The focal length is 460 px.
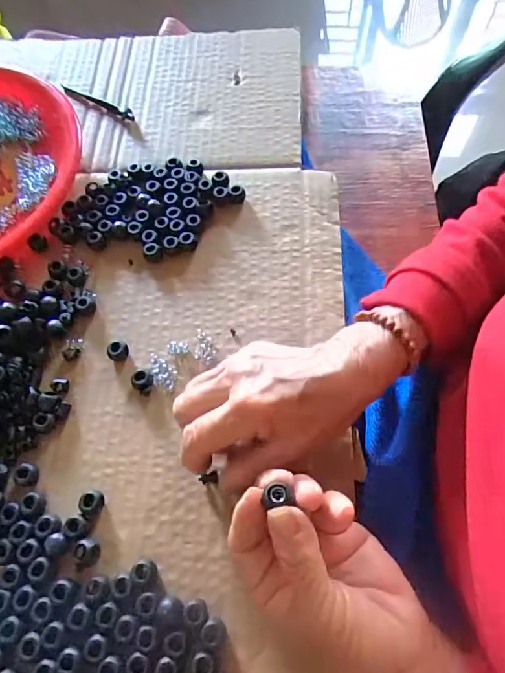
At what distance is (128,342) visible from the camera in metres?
0.350

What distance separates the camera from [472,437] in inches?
9.80

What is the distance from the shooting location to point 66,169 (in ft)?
1.329

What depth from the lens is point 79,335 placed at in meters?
0.350

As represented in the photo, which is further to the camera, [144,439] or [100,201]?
[100,201]

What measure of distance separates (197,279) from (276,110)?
0.652 ft

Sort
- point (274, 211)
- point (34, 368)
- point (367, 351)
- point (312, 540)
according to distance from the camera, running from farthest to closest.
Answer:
point (274, 211) → point (34, 368) → point (367, 351) → point (312, 540)

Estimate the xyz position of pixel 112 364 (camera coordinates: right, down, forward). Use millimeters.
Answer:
(-104, 20, 341)

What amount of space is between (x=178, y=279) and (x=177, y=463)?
0.478 feet

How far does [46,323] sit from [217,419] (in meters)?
0.175

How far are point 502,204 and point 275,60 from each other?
290 millimetres

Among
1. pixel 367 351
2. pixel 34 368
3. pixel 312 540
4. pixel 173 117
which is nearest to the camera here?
pixel 312 540

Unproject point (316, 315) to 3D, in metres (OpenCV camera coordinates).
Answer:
(0.049, -0.016, 0.351)

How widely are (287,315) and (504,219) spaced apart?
157 millimetres

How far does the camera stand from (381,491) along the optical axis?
0.963ft

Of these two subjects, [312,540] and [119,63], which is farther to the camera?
[119,63]

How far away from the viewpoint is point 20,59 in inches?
18.42

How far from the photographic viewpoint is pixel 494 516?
8.81 inches

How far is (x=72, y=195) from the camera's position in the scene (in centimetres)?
39.8

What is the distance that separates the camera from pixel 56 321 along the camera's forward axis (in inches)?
13.68

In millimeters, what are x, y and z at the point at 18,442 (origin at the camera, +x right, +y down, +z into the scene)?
(-159, 73, 312)

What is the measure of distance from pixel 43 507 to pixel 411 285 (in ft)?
0.905
